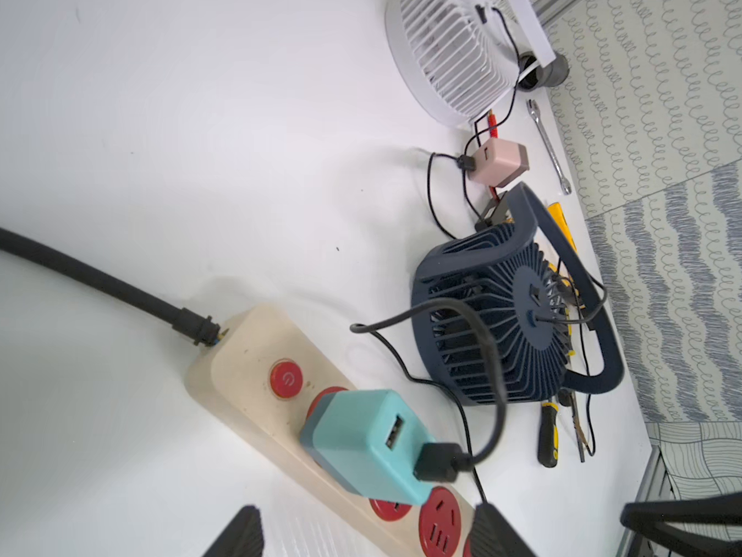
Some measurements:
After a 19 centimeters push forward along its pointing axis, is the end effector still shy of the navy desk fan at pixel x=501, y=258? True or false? false
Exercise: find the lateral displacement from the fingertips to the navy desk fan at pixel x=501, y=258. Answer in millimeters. 78 millimeters right
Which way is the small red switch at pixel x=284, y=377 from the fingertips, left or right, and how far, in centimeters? 3.7 centimeters left
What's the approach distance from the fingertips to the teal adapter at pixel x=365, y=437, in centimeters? 3.8 centimeters
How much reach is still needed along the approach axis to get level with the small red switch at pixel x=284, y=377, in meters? 0.074 meters
